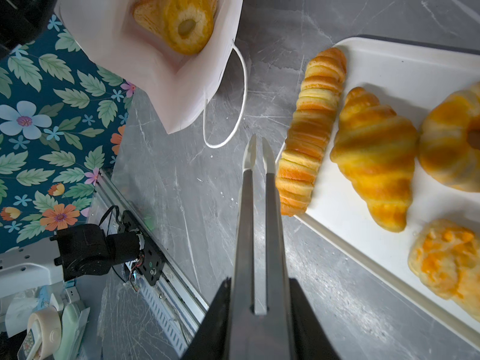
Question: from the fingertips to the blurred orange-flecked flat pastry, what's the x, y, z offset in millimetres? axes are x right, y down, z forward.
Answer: 166, 21, 62

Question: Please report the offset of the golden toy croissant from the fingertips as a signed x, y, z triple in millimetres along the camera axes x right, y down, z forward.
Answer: 113, -66, 100

